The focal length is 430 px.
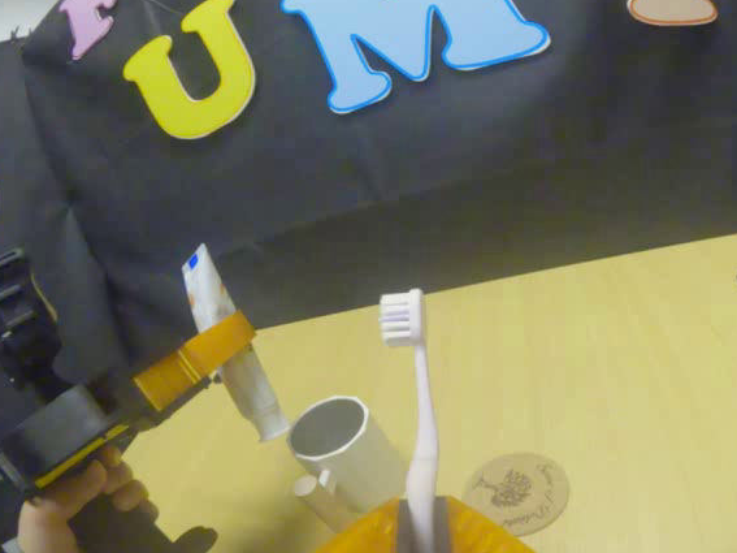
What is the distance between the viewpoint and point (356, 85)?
0.61 m

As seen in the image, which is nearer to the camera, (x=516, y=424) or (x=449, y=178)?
(x=516, y=424)

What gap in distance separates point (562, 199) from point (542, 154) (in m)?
0.08

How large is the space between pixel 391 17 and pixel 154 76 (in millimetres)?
527

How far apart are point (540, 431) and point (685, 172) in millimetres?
480

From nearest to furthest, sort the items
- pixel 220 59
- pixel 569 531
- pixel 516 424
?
1. pixel 569 531
2. pixel 516 424
3. pixel 220 59

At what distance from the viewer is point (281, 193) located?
2.458ft

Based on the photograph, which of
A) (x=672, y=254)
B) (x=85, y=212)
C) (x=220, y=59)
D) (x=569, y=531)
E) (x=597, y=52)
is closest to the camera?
(x=569, y=531)

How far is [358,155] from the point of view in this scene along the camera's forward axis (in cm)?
66.6

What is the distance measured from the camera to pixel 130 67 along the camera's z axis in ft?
2.36

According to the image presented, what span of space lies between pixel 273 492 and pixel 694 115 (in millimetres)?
801

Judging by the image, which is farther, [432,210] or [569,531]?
[432,210]

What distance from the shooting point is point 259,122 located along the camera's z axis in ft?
2.30

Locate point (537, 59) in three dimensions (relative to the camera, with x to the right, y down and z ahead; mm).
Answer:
(219, -356, 479)

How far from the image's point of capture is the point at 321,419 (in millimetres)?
335

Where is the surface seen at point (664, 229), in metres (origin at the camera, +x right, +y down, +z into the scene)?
(0.451, -0.098, 0.526)

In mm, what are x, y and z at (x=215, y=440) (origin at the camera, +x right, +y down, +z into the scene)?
(-248, 278, 574)

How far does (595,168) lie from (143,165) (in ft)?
2.93

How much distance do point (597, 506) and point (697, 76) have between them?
63.0 cm

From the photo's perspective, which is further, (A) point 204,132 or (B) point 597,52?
(A) point 204,132

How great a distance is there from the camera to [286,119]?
68.0cm

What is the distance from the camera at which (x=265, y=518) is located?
1.247ft

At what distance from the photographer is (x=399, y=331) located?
159mm
